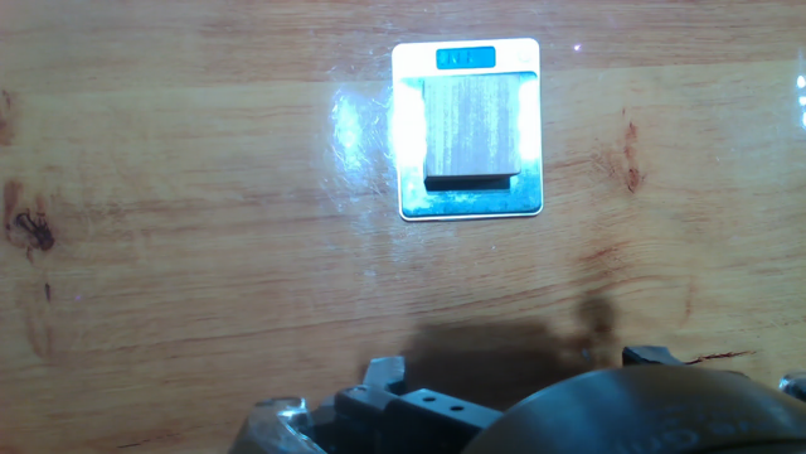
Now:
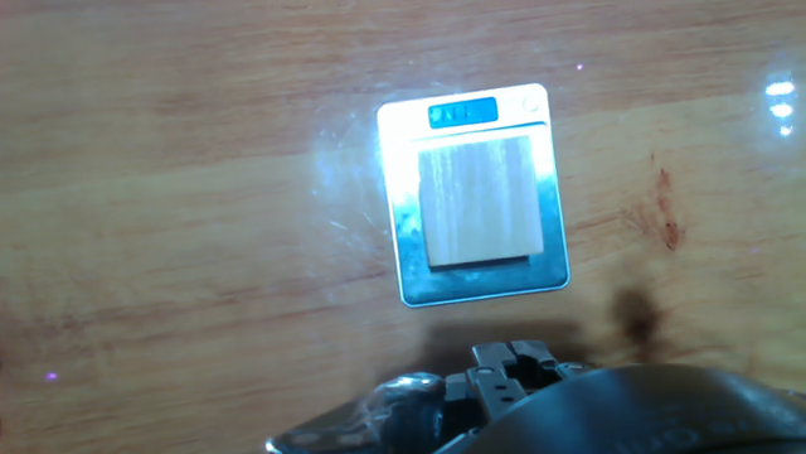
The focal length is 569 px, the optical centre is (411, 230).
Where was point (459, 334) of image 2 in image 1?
[445, 249]
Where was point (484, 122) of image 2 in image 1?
[483, 68]
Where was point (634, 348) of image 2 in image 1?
[591, 273]
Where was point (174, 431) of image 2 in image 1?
[197, 309]
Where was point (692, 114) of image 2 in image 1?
[661, 77]
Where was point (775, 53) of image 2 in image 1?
[737, 31]
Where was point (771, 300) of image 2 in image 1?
[711, 242]
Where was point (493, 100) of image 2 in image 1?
[492, 49]
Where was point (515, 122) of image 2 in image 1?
[509, 70]
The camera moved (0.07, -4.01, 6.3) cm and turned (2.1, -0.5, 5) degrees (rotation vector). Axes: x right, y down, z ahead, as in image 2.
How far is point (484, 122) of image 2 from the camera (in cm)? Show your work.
Match in image 1: (483, 68)
Lens distortion: small
Corrected for the turn = (483, 68) rotated by (-2.1, 0.5, -5) degrees = (474, 84)
Disparity in y = 84 − 122 = -38 px
Pixels from centre = 84 − 230 = -146 px
Depth = (focal length × move down − pixels from centre × move ahead) ÷ disparity = (569 × (-4.01) − (-146) × 6.3) ÷ (-38) = (-2281.69 − (-919.8)) ÷ (-38) = -1361.89 ÷ (-38) = 35.8 cm
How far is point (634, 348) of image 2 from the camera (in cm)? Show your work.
Match in image 1: (591, 273)
Lens distortion: small
Corrected for the turn = (591, 273) rotated by (-2.1, 0.5, -5) degrees = (601, 278)
Disparity in y = 278 − 348 = -70 px
Pixels from centre = 278 − 230 = 48 px
Depth = (focal length × move down − pixels from centre × move ahead) ÷ disparity = (569 × (-4.01) − 48 × 6.3) ÷ (-70) = (-2281.69 − 302.4) ÷ (-70) = -2584.09 ÷ (-70) = 36.9 cm
